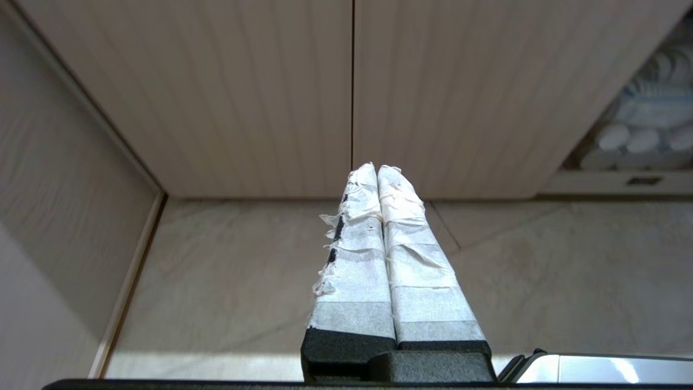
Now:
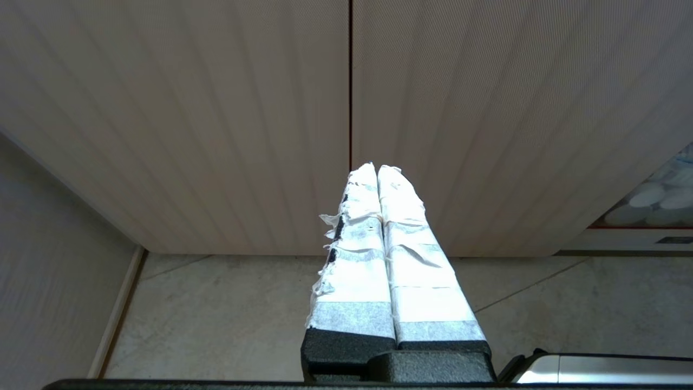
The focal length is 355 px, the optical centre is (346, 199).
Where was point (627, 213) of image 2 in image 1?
[599, 158]
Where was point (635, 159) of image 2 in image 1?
[593, 86]
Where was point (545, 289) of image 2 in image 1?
[527, 229]
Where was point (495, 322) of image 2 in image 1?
[482, 256]
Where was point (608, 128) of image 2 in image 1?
[566, 53]
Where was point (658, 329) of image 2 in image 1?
[626, 261]
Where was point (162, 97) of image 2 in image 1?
[196, 24]
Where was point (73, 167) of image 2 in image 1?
[113, 99]
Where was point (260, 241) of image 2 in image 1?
[270, 181]
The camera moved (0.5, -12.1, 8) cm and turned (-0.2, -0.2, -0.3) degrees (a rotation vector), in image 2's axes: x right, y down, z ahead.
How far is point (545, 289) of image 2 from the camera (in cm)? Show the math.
Match in image 1: (527, 229)
Lens distortion: small
Without the rotation = (527, 229) rotated by (0.2, 0.2, 0.3) degrees = (528, 229)
Parallax in y = 229 - 289 = -60 px
Pixels from centre = 229 - 199 = 30 px
Depth = (focal length * move down - pixels from centre * move ahead) / parallax = (355 * (-12.1) - 30 * 8) / (-60) = (-4295.5 - 240) / (-60) = -4535.5 / (-60) = 75.6 cm
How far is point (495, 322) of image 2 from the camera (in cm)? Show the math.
Match in image 1: (482, 256)
Lens distortion: small
Without the rotation = (482, 256) rotated by (0.2, 0.2, 0.3) degrees = (483, 256)
Parallax in y = 256 - 322 = -66 px
Pixels from centre = 256 - 199 = 57 px
Depth = (focal length * move down - pixels from centre * move ahead) / parallax = (355 * (-12.1) - 57 * 8) / (-66) = (-4295.5 - 456) / (-66) = -4751.5 / (-66) = 72.0 cm
